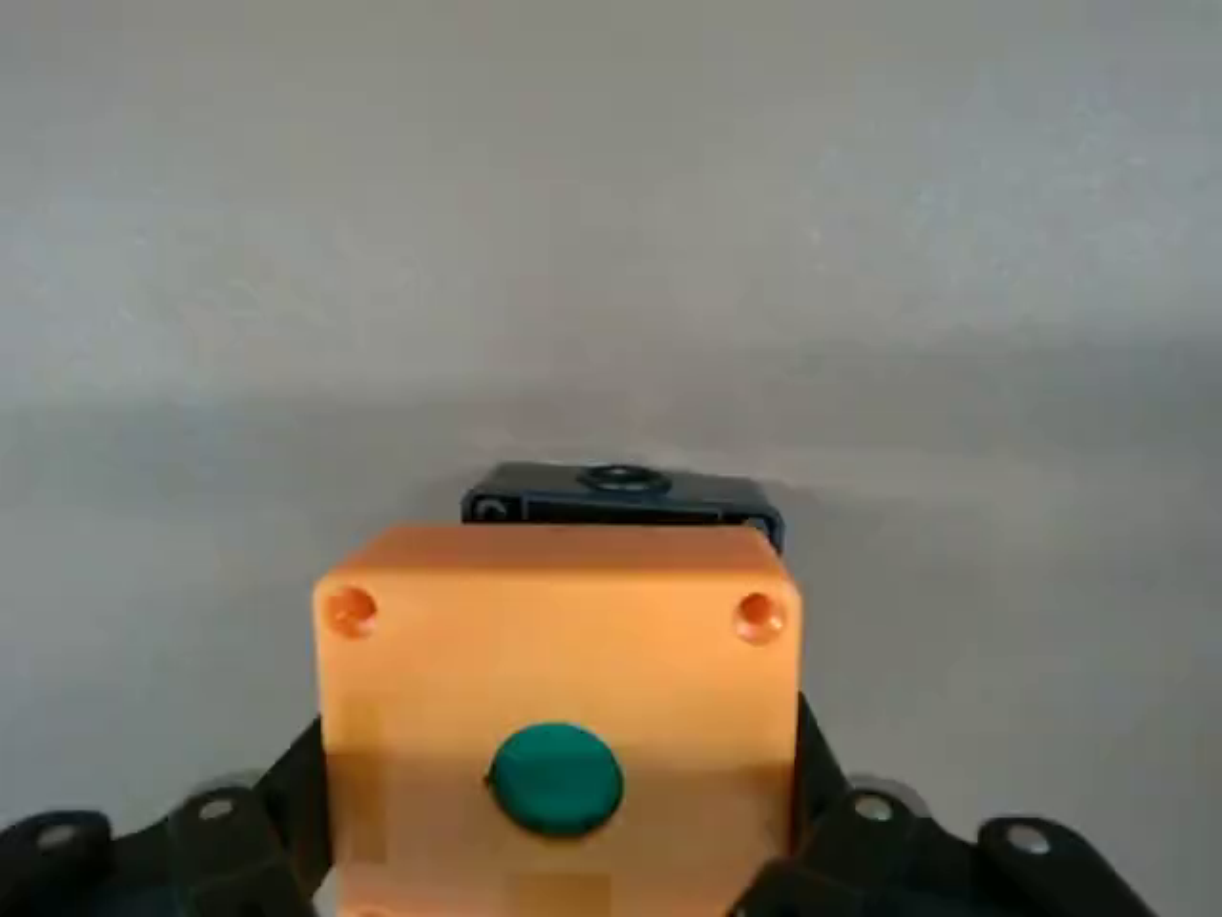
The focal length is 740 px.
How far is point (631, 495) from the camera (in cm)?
16.3
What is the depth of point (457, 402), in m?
0.187
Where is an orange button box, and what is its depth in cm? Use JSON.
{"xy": [554, 715], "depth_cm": 11.5}
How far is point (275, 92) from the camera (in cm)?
17.6
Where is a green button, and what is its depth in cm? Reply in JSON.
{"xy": [554, 780], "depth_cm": 11.7}
